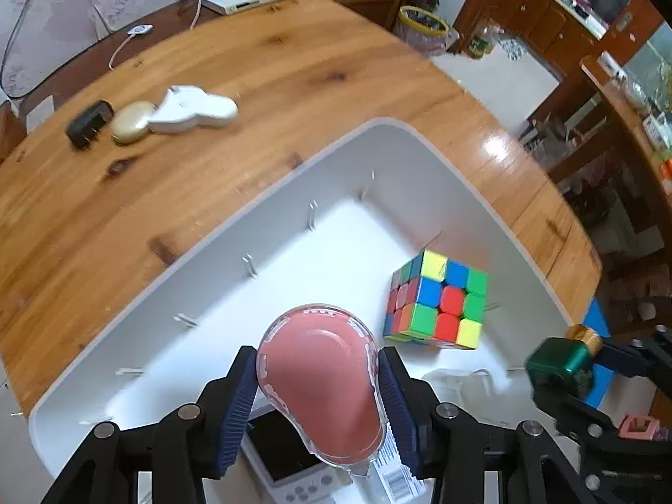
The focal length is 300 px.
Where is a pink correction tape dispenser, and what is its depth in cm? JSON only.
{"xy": [322, 381], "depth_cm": 10.5}
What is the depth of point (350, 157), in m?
0.18
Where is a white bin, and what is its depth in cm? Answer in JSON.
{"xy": [217, 254], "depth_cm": 15.3}
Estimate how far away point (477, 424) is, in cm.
6.7
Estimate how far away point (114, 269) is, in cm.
20.5
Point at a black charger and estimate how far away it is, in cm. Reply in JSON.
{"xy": [88, 123], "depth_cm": 21.3}
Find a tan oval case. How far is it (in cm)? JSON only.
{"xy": [133, 122], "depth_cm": 22.2}
